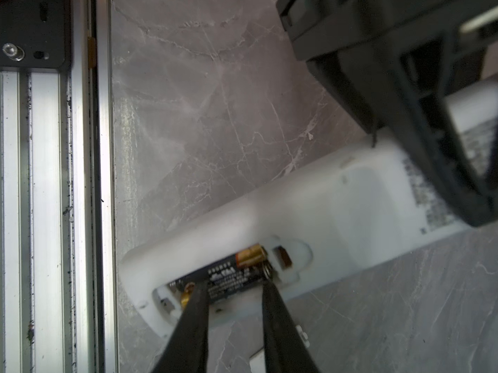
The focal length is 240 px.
> In tool terms, how much left/right and up/down until the tool tip points at the battery at (x=226, y=277)?
The move is 0.5 cm left and 0.0 cm up.
> how far is the battery at (x=226, y=277) in front of gripper along the direction its pointing
0.8 cm more.
